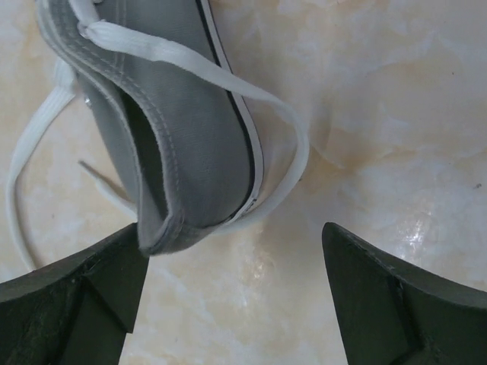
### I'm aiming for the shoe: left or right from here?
Left

